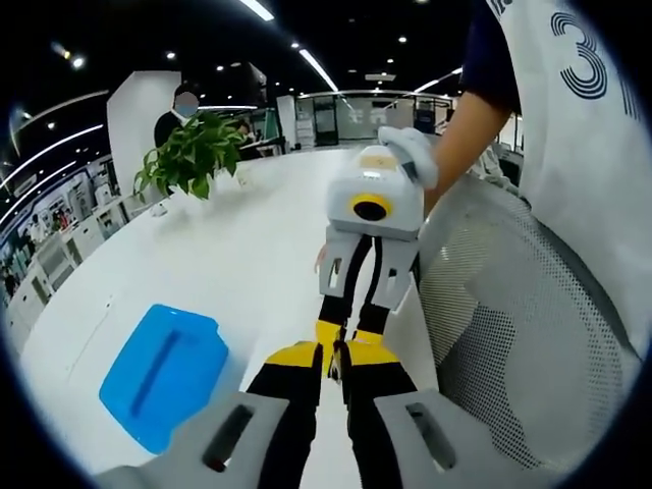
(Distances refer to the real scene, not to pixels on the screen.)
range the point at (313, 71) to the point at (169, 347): 213.5 inches
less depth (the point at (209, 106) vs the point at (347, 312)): The point at (347, 312)
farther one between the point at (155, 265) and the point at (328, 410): The point at (155, 265)
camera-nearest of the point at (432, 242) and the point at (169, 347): The point at (169, 347)
